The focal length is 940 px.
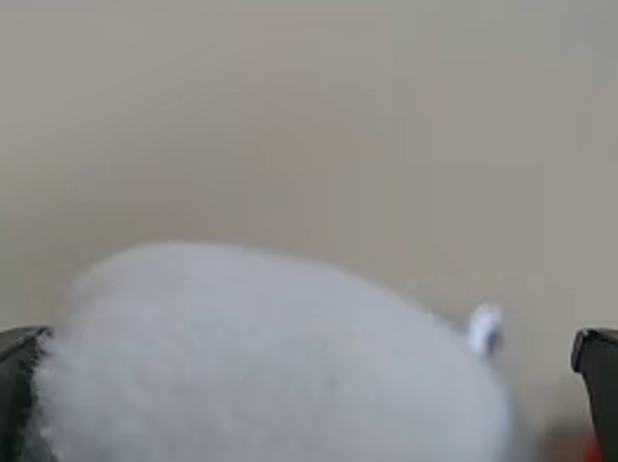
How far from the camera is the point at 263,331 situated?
8.8 cm

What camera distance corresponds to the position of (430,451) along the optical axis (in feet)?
0.28

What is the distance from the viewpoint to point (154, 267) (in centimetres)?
9.9

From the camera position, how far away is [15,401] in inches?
3.08

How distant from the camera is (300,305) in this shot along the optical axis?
93 mm

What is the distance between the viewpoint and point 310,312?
9.2 centimetres

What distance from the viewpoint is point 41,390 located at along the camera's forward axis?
0.268ft

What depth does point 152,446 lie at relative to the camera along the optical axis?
0.08 m

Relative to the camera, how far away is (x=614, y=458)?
0.296 feet
